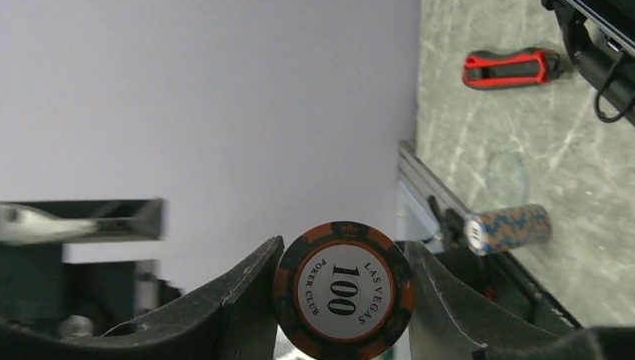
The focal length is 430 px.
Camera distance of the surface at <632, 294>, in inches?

11.6 in.

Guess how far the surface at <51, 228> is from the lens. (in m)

0.210 m.

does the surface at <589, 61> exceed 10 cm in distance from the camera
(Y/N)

Y.

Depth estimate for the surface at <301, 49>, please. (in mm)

649 mm.

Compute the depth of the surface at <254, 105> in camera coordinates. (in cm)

67.3 cm.

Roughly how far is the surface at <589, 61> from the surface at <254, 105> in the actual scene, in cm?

48.3 cm.

